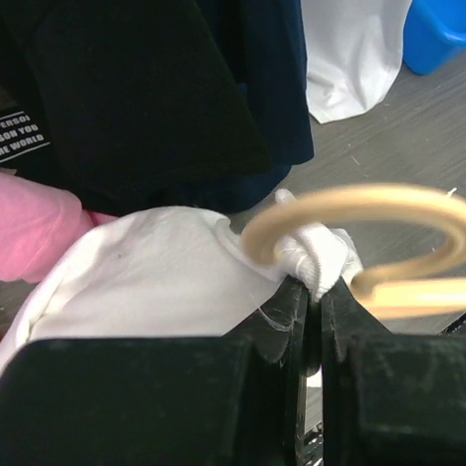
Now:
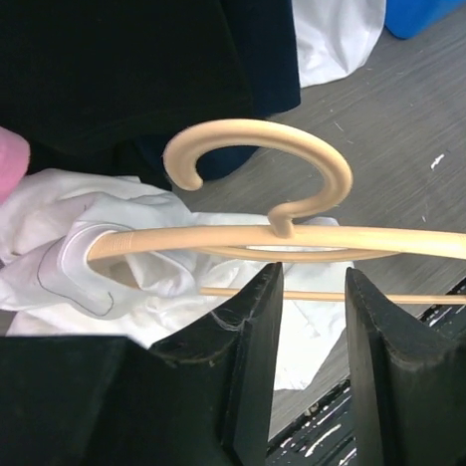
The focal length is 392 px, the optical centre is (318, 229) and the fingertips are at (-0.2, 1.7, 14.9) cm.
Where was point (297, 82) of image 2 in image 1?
[309, 136]
